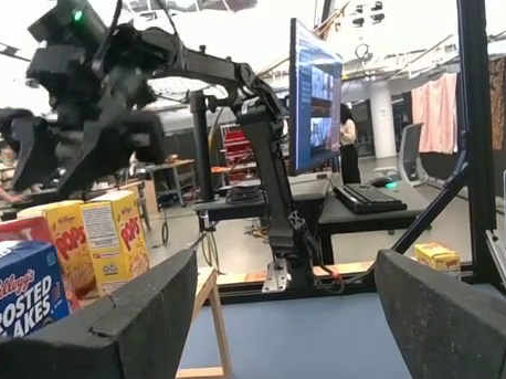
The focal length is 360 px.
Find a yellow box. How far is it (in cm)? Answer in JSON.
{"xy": [111, 211], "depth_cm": 39.8}
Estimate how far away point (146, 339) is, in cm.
7.0
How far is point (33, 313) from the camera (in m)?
0.195
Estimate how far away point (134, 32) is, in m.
0.418
